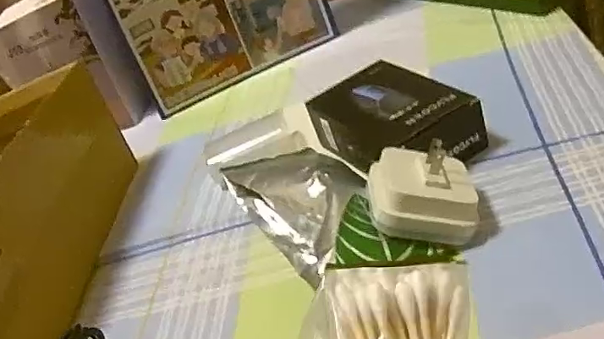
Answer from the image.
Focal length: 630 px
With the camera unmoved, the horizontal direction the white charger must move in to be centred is left.
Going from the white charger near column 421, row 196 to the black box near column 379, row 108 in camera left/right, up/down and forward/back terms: 0.03 metres left, 0.07 metres up and 0.09 metres forward.
